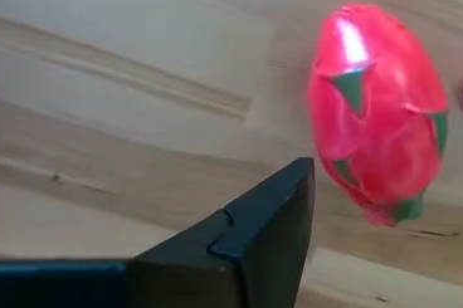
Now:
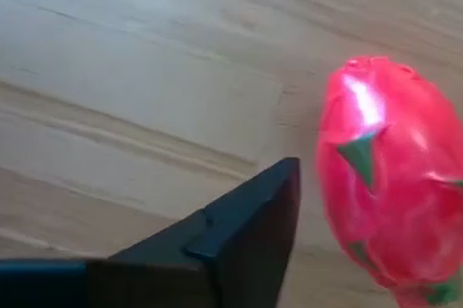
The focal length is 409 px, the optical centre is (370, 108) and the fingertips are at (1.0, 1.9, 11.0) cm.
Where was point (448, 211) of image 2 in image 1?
[420, 138]
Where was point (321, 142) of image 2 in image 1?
[315, 74]
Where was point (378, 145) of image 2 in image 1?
[366, 79]
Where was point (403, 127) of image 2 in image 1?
[387, 65]
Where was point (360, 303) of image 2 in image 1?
[338, 225]
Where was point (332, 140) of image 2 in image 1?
[326, 72]
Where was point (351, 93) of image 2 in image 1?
[344, 35]
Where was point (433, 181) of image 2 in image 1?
[409, 111]
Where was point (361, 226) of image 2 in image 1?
[346, 146]
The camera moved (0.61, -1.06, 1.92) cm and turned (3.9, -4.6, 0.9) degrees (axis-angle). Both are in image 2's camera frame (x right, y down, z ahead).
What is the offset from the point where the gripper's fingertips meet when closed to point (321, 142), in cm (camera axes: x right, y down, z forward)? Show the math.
Match in image 1: (315, 74)
Lens distortion: small
With the camera's turn undone = (315, 74) rotated by (-3.9, 4.6, -0.9) degrees = (348, 103)
Parallax in y = 103 - 142 = -39 px
Pixels from centre = 103 - 108 = -5 px
Depth = (focal length · move down - pixels from centre · move ahead) / parallax = (409 · (-1.06) - (-5) · 1.92) / (-39) = (-433.54 - (-9.6)) / (-39) = -423.94 / (-39) = 10.9 cm
Right of the camera = (x - centre x) · depth / focal length = (321 - 370) · 10.9 / 409 = -1.3 cm
Down from the camera = (y - centre y) · depth / focal length = (142 - 108) · 10.9 / 409 = 0.9 cm
From the fingertips = (right, down, depth) - fingertips = (-1.3, 0.9, 10.9) - (1.0, 1.9, 11.0) = (-2.3, -1.0, -0.1) cm
Between the fingers? maybe
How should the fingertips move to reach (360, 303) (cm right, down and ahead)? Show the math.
Match in image 1: (338, 225)
Lens distortion: small
With the camera's turn undone = (338, 225) rotated by (-3.9, 4.6, -0.9) degrees = (373, 256)
Parallax in y = 256 - 303 = -47 px
Pixels from centre = 256 - 108 = 148 px
Depth = (focal length · move down - pixels from centre · move ahead) / parallax = (409 · (-1.06) - 148 · 1.92) / (-47) = (-433.54 - 284.16) / (-47) = -717.7 / (-47) = 15.3 cm
Right of the camera = (x - centre x) · depth / focal length = (360 - 370) · 15.3 / 409 = -0.4 cm
Down from the camera = (y - centre y) · depth / focal length = (303 - 108) · 15.3 / 409 = 7.3 cm
From the fingertips = (right, down, depth) - fingertips = (-0.4, 7.3, 15.3) - (1.0, 1.9, 11.0) = (-1.4, 5.4, 4.3) cm
Between the fingers? no
